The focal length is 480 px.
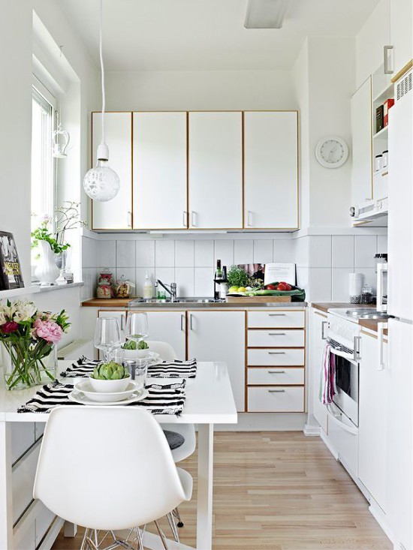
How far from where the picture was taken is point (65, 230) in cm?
359

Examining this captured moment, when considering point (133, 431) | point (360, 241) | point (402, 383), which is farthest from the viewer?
point (360, 241)

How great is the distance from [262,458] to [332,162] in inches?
84.2

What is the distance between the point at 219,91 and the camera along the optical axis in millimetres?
4113

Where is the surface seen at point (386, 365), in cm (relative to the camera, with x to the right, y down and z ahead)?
(79, 39, 211)

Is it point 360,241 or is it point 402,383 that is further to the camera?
point 360,241

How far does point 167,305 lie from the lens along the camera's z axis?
3609 millimetres

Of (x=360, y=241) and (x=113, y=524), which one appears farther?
(x=360, y=241)

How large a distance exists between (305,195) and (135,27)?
1698mm

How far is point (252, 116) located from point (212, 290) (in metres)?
1.48

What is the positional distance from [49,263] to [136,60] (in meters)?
1.96

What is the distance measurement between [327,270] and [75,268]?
1.87 meters

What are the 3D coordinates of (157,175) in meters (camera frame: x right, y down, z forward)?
(-0.39, -0.79, 3.80)

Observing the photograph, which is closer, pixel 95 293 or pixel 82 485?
pixel 82 485

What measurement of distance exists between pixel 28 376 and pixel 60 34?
91.1 inches

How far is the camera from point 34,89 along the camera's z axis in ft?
10.4

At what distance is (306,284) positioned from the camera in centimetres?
363

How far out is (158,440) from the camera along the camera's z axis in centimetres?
136

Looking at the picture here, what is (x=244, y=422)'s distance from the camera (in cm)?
363

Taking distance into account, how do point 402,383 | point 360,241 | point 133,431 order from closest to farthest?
point 133,431
point 402,383
point 360,241

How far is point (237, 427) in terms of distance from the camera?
143 inches

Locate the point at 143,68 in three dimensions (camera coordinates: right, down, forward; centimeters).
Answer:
(-53, -173, 405)

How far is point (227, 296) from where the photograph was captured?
3.76 metres
